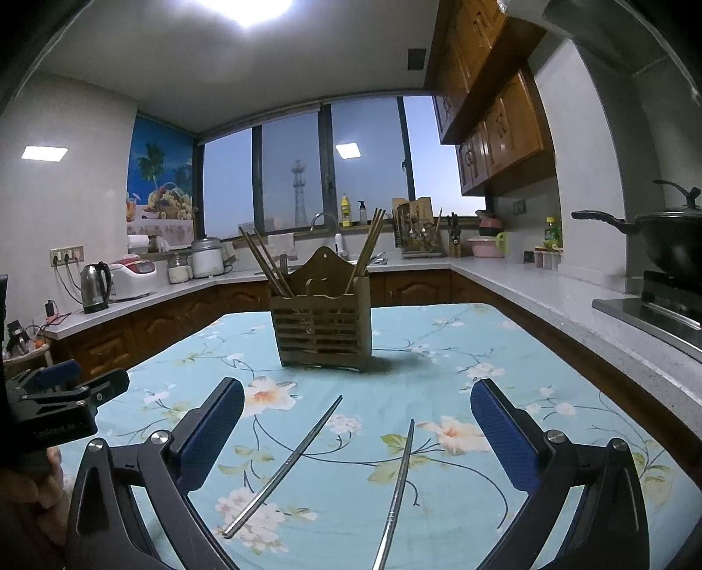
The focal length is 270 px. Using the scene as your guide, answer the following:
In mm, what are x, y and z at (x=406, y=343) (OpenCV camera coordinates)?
(91, 77, 483)

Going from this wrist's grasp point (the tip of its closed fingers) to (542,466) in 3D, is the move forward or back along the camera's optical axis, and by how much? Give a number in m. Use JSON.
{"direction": "back", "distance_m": 0.077}

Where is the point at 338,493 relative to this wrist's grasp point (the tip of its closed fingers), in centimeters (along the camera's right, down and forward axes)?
(-1.6, 11.6, 4.6)

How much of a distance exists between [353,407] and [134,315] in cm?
119.4

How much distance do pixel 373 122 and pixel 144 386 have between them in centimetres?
237.0

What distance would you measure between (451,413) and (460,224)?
1825 mm

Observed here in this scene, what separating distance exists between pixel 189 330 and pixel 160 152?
1.657 meters

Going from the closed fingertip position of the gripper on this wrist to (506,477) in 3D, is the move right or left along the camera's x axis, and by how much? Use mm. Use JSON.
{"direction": "right", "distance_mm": 121}

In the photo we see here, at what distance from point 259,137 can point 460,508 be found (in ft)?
8.961

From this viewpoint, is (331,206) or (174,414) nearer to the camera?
(174,414)

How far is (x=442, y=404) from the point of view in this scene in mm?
287

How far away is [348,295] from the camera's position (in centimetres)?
37.2

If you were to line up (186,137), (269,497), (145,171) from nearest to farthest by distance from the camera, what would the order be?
(269,497), (145,171), (186,137)

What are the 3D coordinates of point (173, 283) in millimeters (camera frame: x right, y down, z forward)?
(-1359, -132, 1676)

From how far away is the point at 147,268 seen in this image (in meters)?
1.115

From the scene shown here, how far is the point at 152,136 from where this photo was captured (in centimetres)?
145.4

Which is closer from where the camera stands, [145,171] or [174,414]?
[174,414]

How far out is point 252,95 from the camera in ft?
5.418

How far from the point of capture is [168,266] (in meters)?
1.699

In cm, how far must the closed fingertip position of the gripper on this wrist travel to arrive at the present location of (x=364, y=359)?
27.8

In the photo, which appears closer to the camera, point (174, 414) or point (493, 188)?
point (174, 414)

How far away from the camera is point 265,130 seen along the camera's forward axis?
80.89 inches

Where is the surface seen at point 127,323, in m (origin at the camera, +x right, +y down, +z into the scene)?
(-1.022, 0.099, 0.882)

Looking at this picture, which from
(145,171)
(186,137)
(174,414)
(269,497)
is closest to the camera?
(269,497)

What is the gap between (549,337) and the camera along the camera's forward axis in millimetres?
415

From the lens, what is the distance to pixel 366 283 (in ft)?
1.311

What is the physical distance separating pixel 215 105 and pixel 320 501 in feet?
8.658
